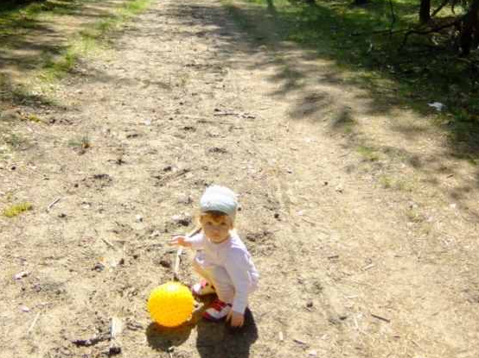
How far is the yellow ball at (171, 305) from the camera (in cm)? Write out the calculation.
Edge pixels: (146, 304), (195, 304)
Physical span ≈ 30.6 cm
Span in the image = 195 − 146 = 49 px
Focal length ≈ 500 px
Distance = focal length × physical span / span in the image = 500 × 30.6 / 49 = 312.2 cm
